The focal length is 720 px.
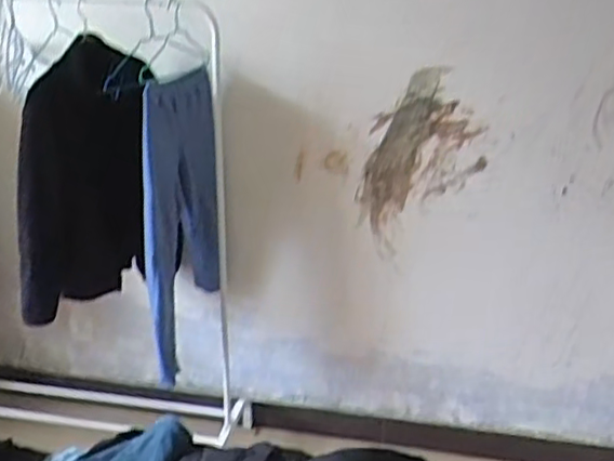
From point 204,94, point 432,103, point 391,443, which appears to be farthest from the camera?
point 391,443

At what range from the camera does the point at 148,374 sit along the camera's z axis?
7.916 feet

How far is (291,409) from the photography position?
2.399 metres

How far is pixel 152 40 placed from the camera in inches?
70.39

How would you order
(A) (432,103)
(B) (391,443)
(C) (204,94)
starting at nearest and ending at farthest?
(C) (204,94), (A) (432,103), (B) (391,443)

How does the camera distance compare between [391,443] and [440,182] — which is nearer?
[440,182]

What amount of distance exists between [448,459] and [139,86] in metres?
1.485

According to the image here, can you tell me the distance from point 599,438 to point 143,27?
5.916 ft

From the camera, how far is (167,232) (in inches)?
72.23

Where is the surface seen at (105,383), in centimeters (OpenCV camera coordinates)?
(-68.1, 51.7, 242.4)

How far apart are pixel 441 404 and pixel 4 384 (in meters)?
1.434

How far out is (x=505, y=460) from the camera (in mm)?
2280

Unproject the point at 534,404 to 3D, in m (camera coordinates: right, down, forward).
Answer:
(0.711, 0.542, 2.250)

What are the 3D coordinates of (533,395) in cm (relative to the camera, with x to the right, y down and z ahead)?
(70.7, 51.5, 224.7)

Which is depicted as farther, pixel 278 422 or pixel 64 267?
pixel 278 422

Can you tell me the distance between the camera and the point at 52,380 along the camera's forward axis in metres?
2.381

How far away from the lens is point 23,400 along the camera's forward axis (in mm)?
2338

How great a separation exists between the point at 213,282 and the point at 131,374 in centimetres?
53.5

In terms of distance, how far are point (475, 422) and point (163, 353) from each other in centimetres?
103.2

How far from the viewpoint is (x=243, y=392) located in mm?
2394

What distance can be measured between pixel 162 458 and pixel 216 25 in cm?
100.2

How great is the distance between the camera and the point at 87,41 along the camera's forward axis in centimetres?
174.9
